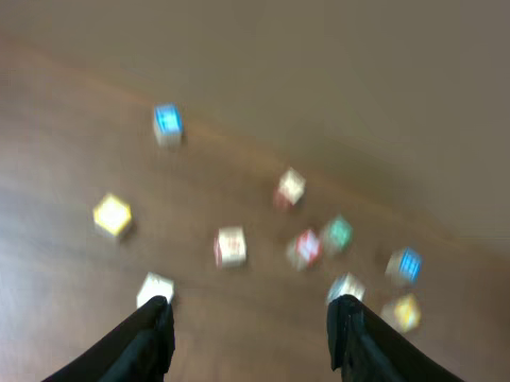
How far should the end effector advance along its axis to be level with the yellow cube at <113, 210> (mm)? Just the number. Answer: 270
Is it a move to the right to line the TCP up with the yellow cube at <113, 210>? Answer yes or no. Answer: No.
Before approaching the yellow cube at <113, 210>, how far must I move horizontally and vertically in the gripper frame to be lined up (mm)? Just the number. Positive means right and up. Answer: (-162, -118)
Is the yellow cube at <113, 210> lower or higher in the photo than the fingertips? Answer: Higher.
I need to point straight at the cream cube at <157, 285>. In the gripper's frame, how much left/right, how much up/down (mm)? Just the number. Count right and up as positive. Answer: (-106, -182)
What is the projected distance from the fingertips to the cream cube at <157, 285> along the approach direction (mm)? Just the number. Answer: 218
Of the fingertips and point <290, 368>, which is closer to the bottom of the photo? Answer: Point <290, 368>.
